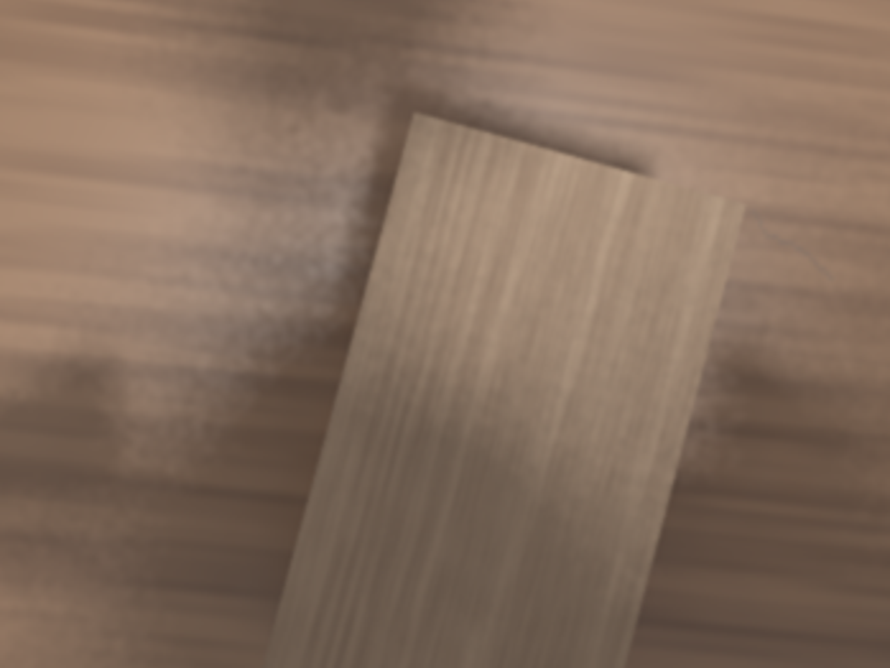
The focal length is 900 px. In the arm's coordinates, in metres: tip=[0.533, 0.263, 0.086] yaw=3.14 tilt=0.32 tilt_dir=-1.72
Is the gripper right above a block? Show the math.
Block: pixel (488, 503)
Where the gripper would land: (451, 548)
Error right in the image ≈ 0.004 m
Error up in the image ≈ 0.005 m
Image right, in the arm's axes = (cos(yaw), sin(yaw)) = (cos(3.14), sin(3.14)) = (-1.000, 0.002)
Image up, in the arm's axes = (-sin(yaw), cos(yaw)) = (-0.002, -1.000)
Move = error right × image right + error up × image up = 0.004 × (-1.000, 0.002) + 0.005 × (-0.002, -1.000) = (-0.004, -0.005) m
Goal = tip + move = (0.533, 0.263) + (-0.004, -0.005) = (0.529, 0.258) m
Distance to move = √((-0.004)² + (-0.005)²) = 0.006 m
Lined up (within 0.02 m)? 0.006 < 0.02, so yes
